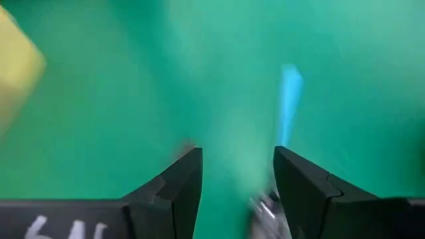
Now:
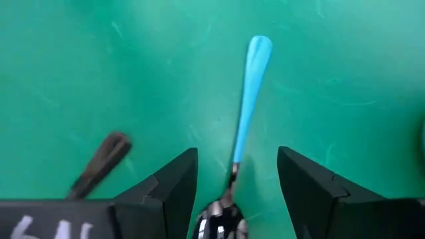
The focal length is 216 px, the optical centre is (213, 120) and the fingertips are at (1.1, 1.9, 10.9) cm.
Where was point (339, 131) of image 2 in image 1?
[350, 137]
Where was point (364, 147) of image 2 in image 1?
[371, 150]
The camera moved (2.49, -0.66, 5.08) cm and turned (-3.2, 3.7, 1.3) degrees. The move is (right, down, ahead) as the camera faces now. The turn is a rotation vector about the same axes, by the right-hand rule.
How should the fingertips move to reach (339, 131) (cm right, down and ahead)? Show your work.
Match in image 1: (350, 137)
Lens distortion: small
With the camera's turn undone = (350, 137) rotated by (3.2, -3.7, -1.3) degrees = (331, 122)
Shift in y = 122 - 131 = -9 px, too small to triangulate
Depth ≈ 16.4 cm
Right of the camera = (x - centre x) · depth / focal length = (339 - 213) · 16.4 / 216 = 9.6 cm
Down from the camera = (y - centre y) · depth / focal length = (131 - 120) · 16.4 / 216 = 0.8 cm
Offset = (right, down, depth) - fingertips = (9.6, 0.8, 16.4) - (1.1, 1.9, 10.9) = (8.5, -1.1, 5.5) cm
Would the fingertips close on that exact spot? no
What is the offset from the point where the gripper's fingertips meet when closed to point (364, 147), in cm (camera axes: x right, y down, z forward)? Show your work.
Match in image 1: (371, 150)
Lens distortion: small, but the shift is too small to rely on once the turn is undone
Depth ≈ 16.2 cm
Right of the camera = (x - centre x) · depth / focal length = (364 - 213) · 16.2 / 216 = 11.3 cm
Down from the camera = (y - centre y) · depth / focal length = (147 - 120) · 16.2 / 216 = 2.0 cm
Offset = (right, down, depth) - fingertips = (11.3, 2.0, 16.2) - (1.1, 1.9, 10.9) = (10.2, 0.1, 5.3) cm
Would the fingertips close on that exact spot? no
